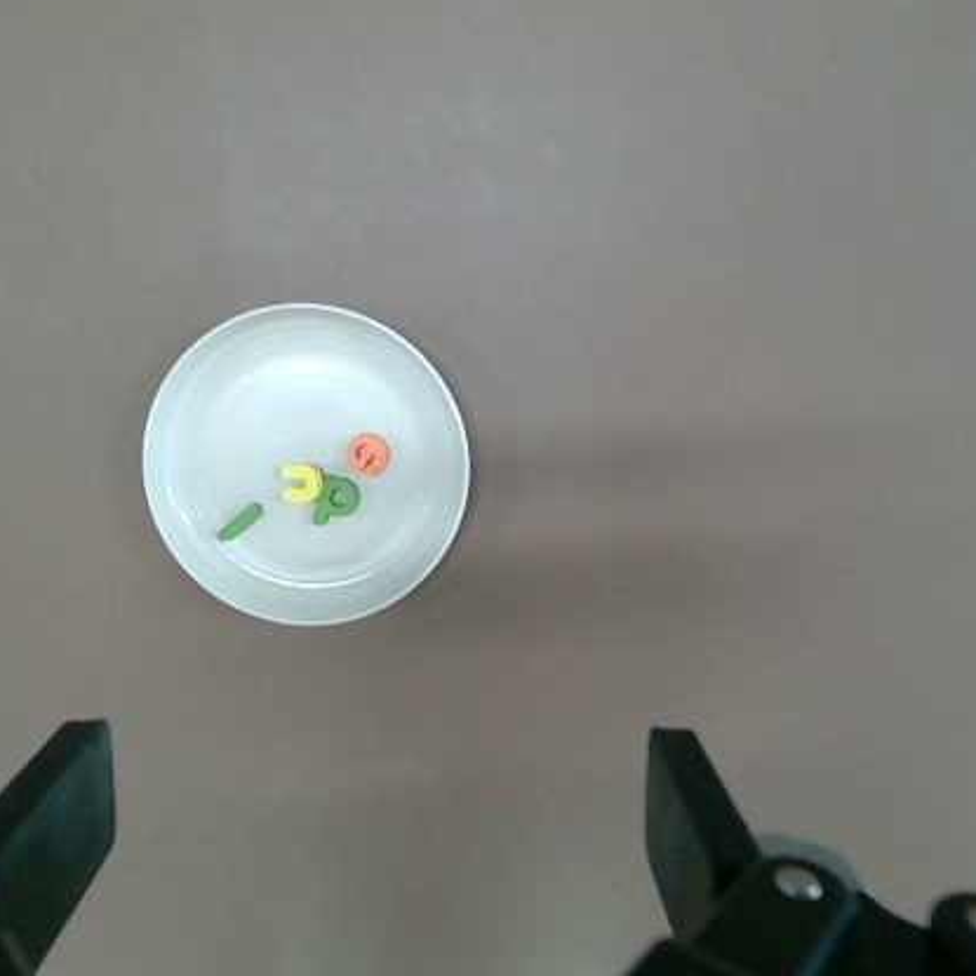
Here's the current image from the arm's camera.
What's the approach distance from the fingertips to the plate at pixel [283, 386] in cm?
Something like 40.8 centimetres.

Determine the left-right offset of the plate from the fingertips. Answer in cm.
Roughly 8.7 centimetres to the left for the plate.

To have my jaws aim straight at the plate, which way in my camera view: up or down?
Shift up, then it points at the plate.

